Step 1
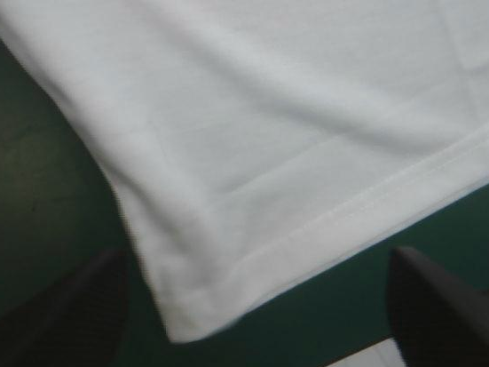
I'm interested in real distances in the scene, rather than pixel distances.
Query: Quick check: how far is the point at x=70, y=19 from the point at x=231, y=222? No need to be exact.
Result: 4 inches
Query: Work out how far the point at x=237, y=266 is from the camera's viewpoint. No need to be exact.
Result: 8 inches
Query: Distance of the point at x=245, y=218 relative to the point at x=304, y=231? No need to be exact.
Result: 1 inch
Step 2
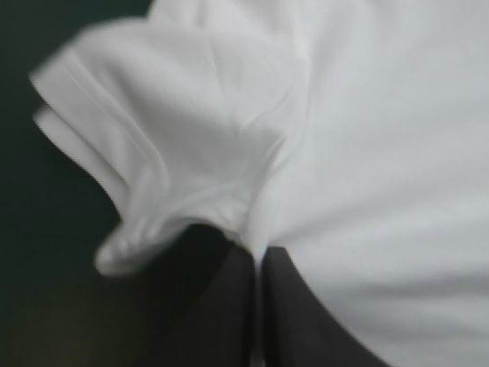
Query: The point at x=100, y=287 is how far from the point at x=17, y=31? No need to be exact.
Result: 5 inches
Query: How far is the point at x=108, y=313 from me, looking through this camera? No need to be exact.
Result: 8 inches
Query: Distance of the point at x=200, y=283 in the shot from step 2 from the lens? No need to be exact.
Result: 8 inches
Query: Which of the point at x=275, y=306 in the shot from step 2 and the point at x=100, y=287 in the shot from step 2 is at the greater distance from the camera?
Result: the point at x=100, y=287 in the shot from step 2
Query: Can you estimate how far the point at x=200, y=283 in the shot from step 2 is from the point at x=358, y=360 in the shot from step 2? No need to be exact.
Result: 6 inches
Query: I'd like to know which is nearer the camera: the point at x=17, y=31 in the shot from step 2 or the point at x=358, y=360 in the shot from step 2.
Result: the point at x=358, y=360 in the shot from step 2
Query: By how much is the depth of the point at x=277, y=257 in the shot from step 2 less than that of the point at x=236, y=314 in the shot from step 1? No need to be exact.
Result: 3 inches
